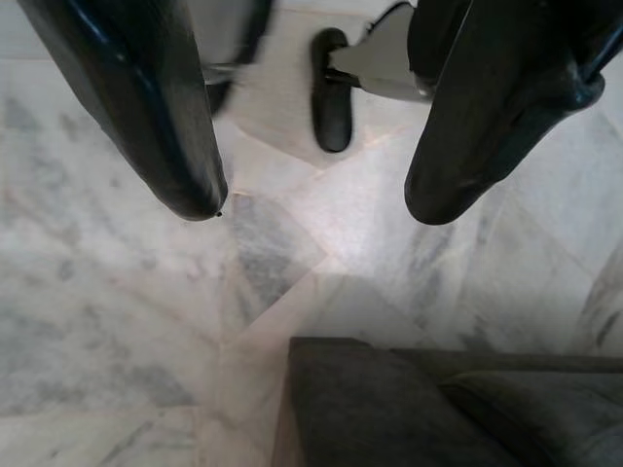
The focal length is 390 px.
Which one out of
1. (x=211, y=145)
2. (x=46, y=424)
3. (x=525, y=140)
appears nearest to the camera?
(x=525, y=140)

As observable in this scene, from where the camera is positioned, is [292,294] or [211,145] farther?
[292,294]

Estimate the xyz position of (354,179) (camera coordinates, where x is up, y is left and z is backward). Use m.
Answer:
(0.092, -0.068, -0.663)

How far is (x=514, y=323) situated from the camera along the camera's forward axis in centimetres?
80.8

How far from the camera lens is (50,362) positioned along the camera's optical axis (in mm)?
577

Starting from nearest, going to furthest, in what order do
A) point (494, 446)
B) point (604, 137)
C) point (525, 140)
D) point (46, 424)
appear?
point (525, 140), point (494, 446), point (46, 424), point (604, 137)

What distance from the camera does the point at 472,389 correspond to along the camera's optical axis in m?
0.451

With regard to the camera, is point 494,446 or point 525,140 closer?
point 525,140

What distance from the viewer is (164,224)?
0.597 m

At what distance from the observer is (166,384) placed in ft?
2.053

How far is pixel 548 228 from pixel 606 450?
530 millimetres

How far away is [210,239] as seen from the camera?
2.023 feet

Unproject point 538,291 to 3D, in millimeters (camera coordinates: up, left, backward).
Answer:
(-124, -477, -816)

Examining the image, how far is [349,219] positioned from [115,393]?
18.68 inches

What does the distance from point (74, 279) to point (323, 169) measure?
1.387 ft

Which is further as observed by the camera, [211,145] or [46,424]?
[46,424]

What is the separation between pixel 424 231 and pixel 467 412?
0.348 metres

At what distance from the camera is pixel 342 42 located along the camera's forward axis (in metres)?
0.593

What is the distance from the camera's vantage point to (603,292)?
876mm

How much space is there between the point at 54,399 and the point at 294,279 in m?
0.411

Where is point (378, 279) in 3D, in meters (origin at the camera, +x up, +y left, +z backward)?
(-0.085, -0.114, -0.700)

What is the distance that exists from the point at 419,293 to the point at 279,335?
27.2 cm

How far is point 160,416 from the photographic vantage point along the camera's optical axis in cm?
62.8
